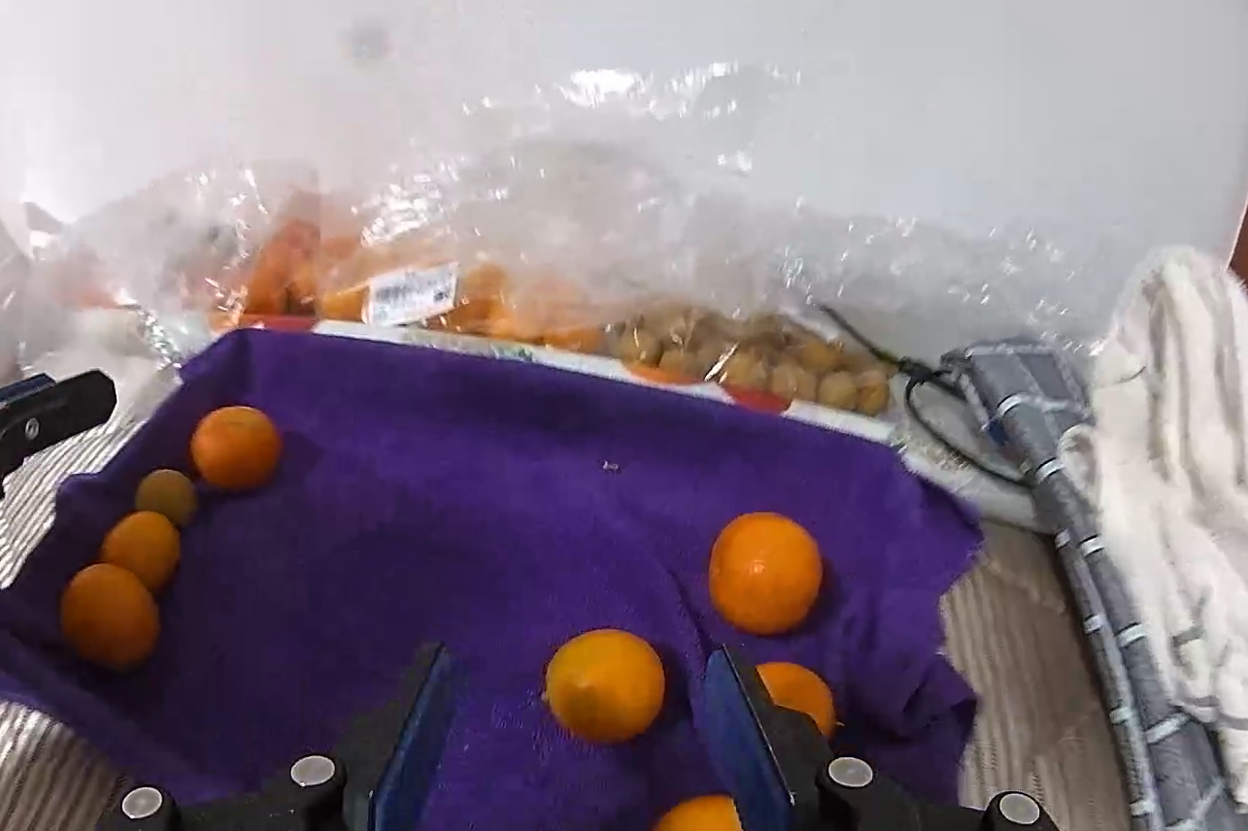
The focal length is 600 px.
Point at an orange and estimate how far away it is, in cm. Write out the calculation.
Location: (605, 684)
Edges: (544, 686), (665, 686)
Size in the image = 665 - 544 = 121 px
Actual size ≈ 3.5 cm
Distance from the camera = focal length * actual size / size in the image = 600 * 3.5 / 121 = 17.4 cm
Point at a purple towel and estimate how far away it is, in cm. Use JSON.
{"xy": [472, 503], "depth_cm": 24.1}
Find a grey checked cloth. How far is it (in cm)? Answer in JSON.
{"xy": [1055, 503], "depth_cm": 20.7}
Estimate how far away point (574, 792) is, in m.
0.163
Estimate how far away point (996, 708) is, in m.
0.188
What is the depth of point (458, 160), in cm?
30.3
